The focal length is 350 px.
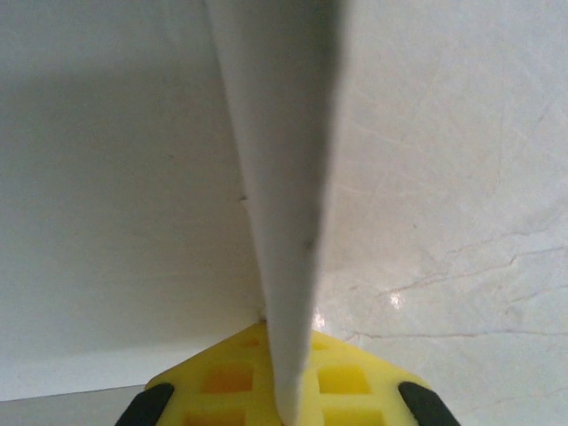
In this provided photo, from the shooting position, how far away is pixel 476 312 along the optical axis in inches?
4.89

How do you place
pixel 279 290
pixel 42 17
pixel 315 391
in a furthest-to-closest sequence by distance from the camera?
pixel 279 290, pixel 42 17, pixel 315 391

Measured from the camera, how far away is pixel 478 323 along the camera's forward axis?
12.6 centimetres

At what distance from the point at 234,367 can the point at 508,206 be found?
4.04 inches

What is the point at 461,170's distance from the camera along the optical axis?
0.11 metres

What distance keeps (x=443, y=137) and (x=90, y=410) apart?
0.482 ft

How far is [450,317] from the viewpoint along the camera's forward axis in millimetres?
124

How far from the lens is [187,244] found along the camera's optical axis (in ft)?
0.35

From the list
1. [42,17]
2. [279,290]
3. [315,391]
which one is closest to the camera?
[315,391]

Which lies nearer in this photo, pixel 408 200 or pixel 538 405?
pixel 408 200

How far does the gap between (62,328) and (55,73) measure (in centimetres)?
7.6

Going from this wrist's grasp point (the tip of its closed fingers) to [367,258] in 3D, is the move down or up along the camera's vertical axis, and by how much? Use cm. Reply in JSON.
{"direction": "up", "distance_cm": 2.0}

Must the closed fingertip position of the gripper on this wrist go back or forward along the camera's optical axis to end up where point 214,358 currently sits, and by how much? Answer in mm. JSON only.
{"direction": "back", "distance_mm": 20}

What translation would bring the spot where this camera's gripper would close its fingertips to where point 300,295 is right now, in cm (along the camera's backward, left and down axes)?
(-2.6, -0.5, -0.7)

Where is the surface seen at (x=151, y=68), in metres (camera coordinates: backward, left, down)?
(-0.095, 0.035, -0.040)

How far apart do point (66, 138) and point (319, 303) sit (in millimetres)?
91

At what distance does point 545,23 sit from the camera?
103mm

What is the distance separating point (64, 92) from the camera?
9.4cm

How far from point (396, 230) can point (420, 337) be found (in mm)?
42

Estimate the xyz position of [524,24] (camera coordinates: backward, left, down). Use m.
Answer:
(-0.102, -0.072, -0.056)

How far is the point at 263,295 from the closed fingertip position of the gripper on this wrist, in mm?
24

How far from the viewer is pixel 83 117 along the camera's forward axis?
9.6 cm

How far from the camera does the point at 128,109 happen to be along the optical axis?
0.316 ft

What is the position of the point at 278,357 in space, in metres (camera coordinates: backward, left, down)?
(-0.073, 0.000, 0.030)

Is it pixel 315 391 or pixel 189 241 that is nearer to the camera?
pixel 315 391
